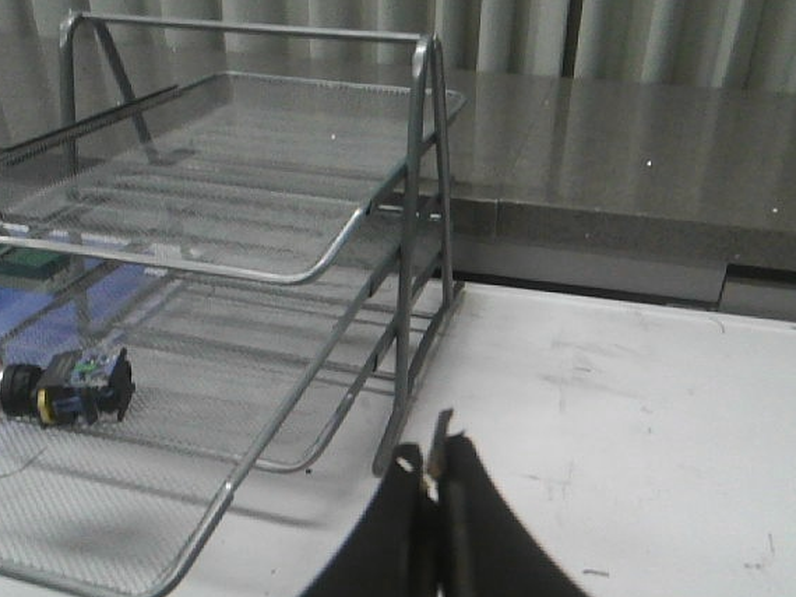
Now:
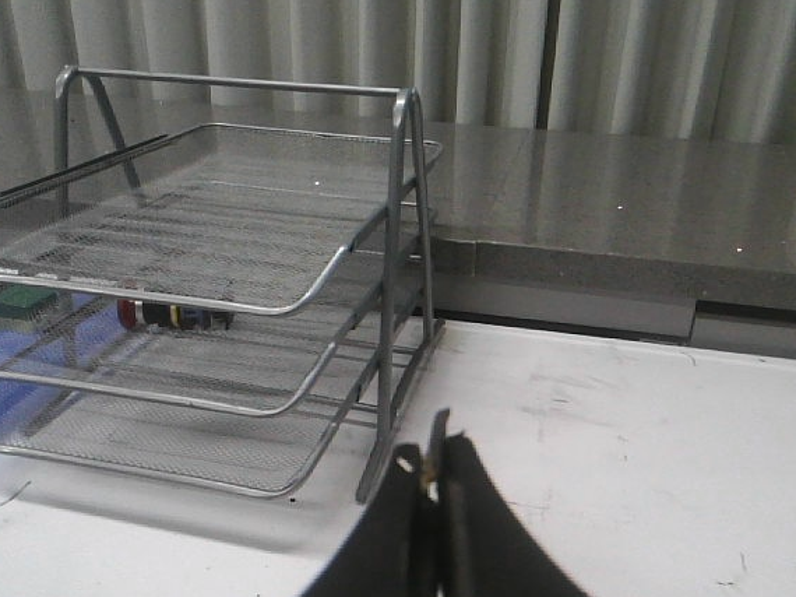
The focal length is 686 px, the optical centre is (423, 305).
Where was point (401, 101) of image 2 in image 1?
[421, 49]
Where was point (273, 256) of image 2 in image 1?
[286, 220]
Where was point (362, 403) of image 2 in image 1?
[380, 371]
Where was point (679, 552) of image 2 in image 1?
[705, 531]
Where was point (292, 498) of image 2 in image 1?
[308, 470]
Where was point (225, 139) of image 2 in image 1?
[238, 89]
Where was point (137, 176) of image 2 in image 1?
[147, 130]
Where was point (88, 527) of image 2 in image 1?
[103, 495]
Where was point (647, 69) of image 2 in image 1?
[681, 13]
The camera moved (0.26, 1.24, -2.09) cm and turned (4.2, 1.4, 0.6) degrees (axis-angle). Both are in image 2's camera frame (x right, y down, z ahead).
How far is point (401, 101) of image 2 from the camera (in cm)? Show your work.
Same point in image 1: (421, 49)
Lens distortion: small
With the camera's turn undone = (421, 49) rotated by (-4.2, -1.4, -0.6) degrees = (402, 105)
Parallax in y = 105 − 101 = 4 px, too small to triangulate
Depth ≈ 48.8 cm
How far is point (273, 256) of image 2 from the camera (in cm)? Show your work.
Same point in image 1: (286, 220)
Lens distortion: small
With the camera's turn undone = (286, 220) rotated by (-4.2, -1.4, -0.6) degrees = (269, 272)
Parallax in y = 272 − 256 = 16 px
Pixels from centre = 272 − 305 = -33 px
Depth = (focal length × move down − pixels from centre × move ahead) ÷ parallax = (686 × 1.24 − (-33) × (-2.09)) ÷ 16 = (850.64 − 68.97) ÷ 16 = 781.67 ÷ 16 = 48.9 cm
